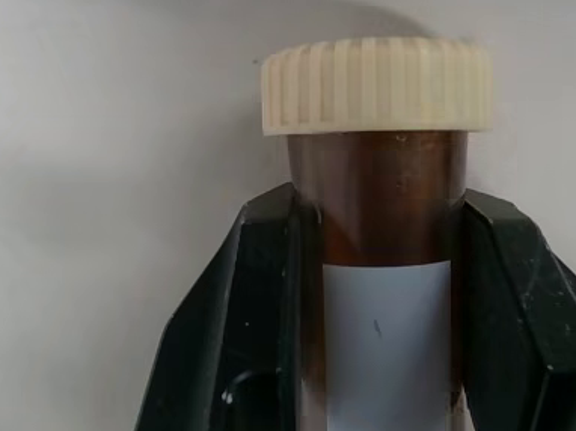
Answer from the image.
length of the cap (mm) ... 32
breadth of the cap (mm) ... 12
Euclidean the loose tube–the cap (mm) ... 20
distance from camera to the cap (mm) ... 74
